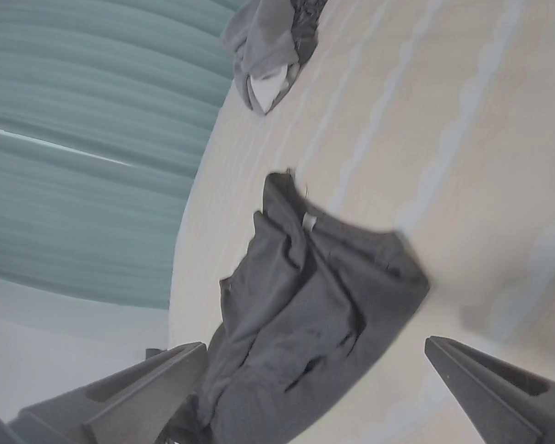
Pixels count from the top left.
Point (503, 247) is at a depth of 7.7 centimeters.
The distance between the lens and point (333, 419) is 13.7 centimeters.
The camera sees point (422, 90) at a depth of 13.4 centimeters.
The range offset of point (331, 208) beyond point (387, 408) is 9.5 centimeters.
